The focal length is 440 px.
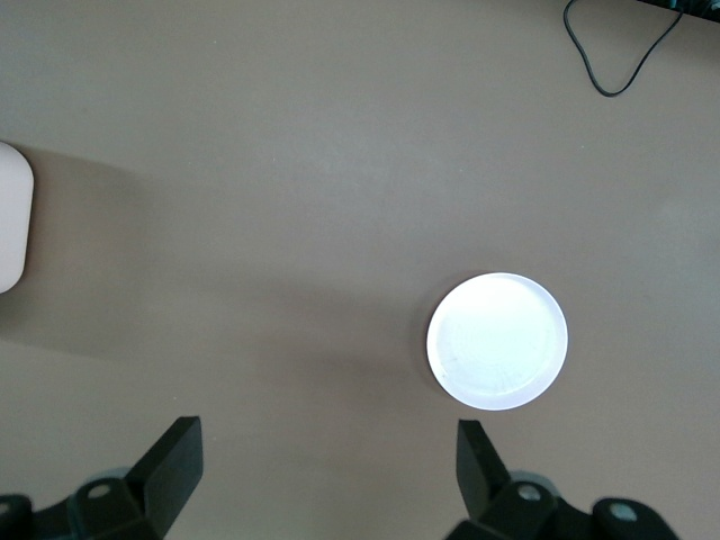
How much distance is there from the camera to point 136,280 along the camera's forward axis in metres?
0.579

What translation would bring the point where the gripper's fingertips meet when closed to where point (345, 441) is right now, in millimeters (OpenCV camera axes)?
(-13, 176, 440)

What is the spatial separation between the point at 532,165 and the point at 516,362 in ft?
0.861

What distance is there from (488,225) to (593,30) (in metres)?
0.276

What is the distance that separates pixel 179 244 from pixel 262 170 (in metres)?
0.148

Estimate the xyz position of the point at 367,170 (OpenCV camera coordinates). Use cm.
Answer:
(0.6, -13.1, 56.4)

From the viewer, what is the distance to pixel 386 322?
1.922 feet

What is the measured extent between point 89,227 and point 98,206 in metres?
0.031

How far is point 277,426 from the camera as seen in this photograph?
0.601m

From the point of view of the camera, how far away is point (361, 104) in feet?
1.820

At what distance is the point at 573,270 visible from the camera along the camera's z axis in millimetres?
579

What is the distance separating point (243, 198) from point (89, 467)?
0.438 meters

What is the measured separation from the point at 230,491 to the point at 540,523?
61.9 centimetres

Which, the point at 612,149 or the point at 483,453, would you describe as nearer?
the point at 483,453

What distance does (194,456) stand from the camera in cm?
14.3

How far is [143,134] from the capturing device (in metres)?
0.558

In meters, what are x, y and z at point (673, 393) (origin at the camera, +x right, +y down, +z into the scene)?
(0.430, 0.168, 0.598)

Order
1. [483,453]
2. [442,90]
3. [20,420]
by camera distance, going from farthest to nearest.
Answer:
1. [20,420]
2. [442,90]
3. [483,453]

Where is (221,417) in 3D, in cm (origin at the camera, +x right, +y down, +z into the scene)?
(-19.6, 20.2, 59.9)

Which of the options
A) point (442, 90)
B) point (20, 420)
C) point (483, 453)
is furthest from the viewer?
point (20, 420)

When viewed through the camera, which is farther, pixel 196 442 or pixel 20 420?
pixel 20 420

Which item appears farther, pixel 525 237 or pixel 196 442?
pixel 525 237

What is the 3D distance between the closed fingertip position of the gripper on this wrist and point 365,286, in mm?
419

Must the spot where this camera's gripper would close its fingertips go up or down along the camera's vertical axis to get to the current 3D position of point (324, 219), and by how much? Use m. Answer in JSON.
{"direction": "up", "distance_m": 0.128}

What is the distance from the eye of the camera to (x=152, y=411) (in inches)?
23.55

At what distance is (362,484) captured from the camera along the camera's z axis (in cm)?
61.0

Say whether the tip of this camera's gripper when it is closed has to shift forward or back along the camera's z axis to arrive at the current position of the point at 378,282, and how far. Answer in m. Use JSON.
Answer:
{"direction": "forward", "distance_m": 0.416}
